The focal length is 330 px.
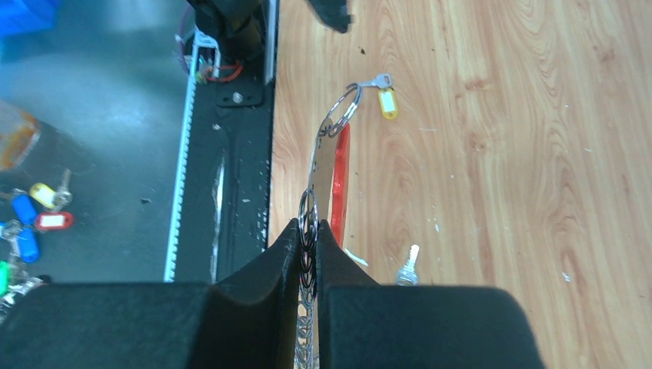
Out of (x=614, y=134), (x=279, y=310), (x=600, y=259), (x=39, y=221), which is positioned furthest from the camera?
(x=39, y=221)

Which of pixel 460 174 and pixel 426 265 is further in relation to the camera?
pixel 460 174

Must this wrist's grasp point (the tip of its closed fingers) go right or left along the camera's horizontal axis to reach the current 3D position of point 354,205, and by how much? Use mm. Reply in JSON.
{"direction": "right", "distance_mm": 46}

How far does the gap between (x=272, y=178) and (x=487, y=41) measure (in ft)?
1.201

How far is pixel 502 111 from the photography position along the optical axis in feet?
1.452

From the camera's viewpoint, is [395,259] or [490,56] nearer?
[395,259]

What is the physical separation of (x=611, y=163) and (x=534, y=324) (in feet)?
0.740

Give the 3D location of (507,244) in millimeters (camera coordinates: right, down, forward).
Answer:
(222, 74, 395)

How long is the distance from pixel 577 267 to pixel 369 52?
0.384 meters

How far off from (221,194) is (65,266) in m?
0.226

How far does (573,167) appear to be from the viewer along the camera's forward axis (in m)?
0.413

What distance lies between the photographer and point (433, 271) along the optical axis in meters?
0.394

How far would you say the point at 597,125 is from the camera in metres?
0.425

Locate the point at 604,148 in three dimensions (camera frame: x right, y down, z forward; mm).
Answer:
(358, -43, 416)

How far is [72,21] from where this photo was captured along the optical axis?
554 millimetres

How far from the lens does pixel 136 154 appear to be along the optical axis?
0.472m

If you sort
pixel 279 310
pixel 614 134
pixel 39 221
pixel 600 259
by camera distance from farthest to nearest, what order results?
pixel 39 221 → pixel 614 134 → pixel 600 259 → pixel 279 310

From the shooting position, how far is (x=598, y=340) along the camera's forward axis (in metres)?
0.359

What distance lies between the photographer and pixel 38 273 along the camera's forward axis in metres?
0.436

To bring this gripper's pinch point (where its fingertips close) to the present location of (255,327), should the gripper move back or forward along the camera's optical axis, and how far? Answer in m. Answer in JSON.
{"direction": "back", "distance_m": 0.101}

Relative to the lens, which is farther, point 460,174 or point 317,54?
point 317,54

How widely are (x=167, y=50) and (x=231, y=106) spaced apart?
0.519ft

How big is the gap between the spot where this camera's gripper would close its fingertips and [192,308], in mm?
118

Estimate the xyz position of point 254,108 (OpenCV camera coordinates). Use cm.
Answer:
(-9.9, -10.6, 47.5)

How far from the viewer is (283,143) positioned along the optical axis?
45.9 centimetres

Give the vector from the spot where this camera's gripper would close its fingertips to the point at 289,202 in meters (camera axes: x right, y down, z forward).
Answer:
(-0.038, 0.007, 0.285)

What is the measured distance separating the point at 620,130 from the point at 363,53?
0.352 m
